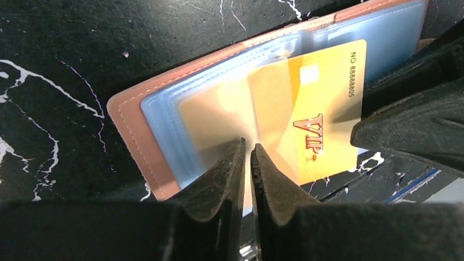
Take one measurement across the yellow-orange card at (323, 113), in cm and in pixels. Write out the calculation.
Physical size ~ 5.4 cm
Edge pixels: (259, 130), (361, 104)
Size in the image = sqrt((361 - 259)**2 + (130 - 104)**2) = 105 px
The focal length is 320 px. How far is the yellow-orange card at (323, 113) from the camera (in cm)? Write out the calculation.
Distance = focal length * physical size / size in the image = 320 * 5.4 / 105 = 16.5 cm
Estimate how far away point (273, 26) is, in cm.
13.3
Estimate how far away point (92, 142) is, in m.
0.122
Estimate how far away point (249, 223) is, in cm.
20.8
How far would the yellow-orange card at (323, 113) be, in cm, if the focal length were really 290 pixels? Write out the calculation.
Distance = focal length * physical size / size in the image = 290 * 5.4 / 105 = 14.9 cm
